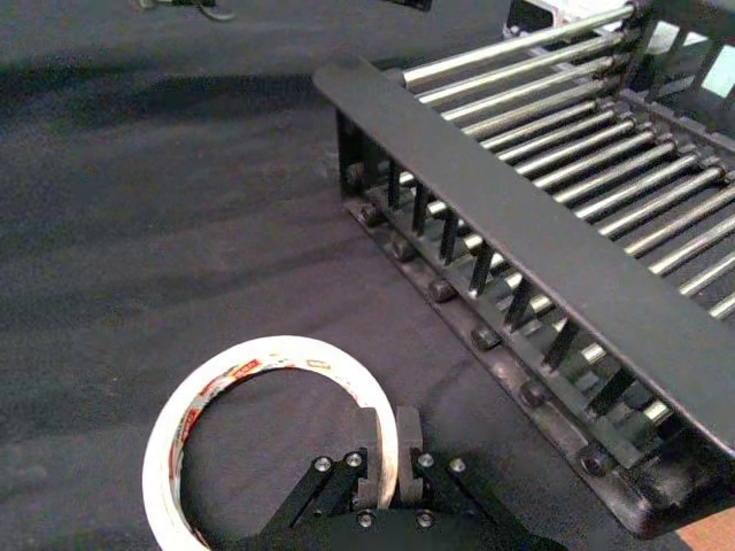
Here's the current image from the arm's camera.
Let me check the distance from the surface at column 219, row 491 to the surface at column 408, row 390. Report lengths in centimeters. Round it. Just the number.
8
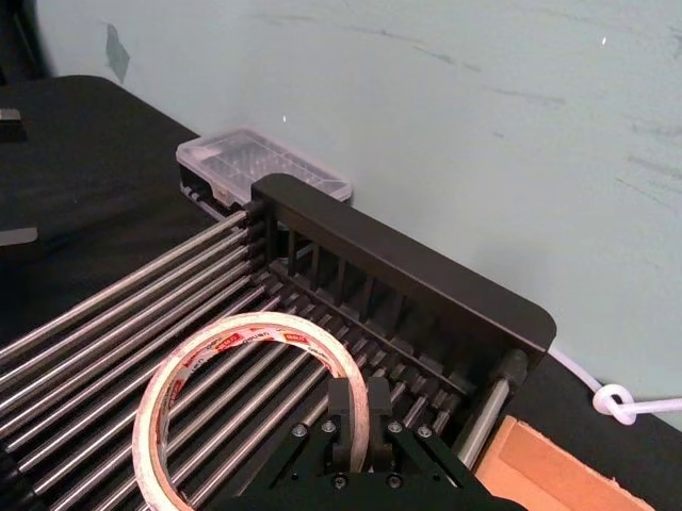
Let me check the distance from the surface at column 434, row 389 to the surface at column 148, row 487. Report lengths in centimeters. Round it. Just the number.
18
